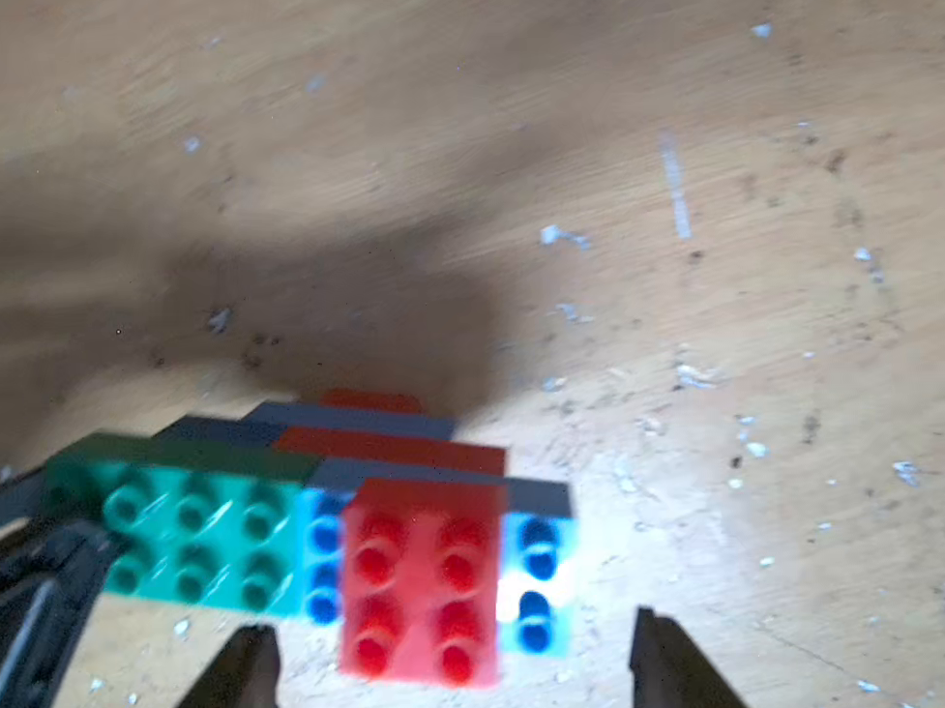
The separation between the fingertips and the green brick measures 7.7 centimetres.
